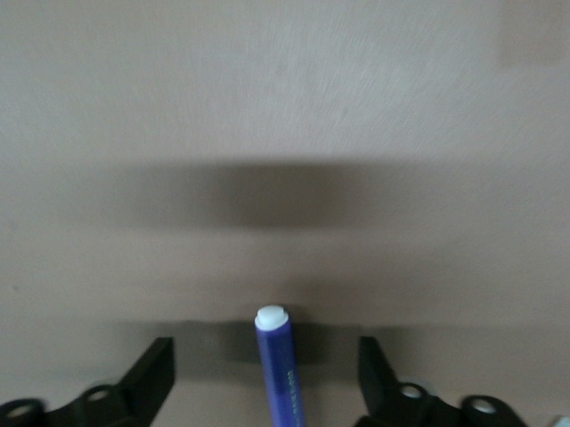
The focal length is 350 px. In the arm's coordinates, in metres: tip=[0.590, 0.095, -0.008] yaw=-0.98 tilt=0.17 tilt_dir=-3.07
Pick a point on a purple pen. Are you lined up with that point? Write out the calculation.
Purple pen: at (272, 320)
Spot straight below the gripper: (266, 347)
Gap right in the image ≈ 0.005 m
Gap up in the image ≈ 0.020 m
Image right, in the arm's axes = (cos(yaw), sin(yaw)) = (cos(-0.98), sin(-0.98)) = (0.557, -0.830)
Image up, in the arm's axes = (-sin(yaw), cos(yaw)) = (0.830, 0.557)
Move = gap right * image right + gap up * image up = 0.005 * (0.557, -0.830) + 0.020 * (0.830, 0.557) = (0.019, 0.007) m
Goal = tip + move = (0.590, 0.095) + (0.019, 0.007) = (0.609, 0.102) m
Distance to move = sqrt(0.019^2 + 0.007^2) = 0.02025 m
Lined up (within 0.02 m)? 0.02025 >= 0.02, so no
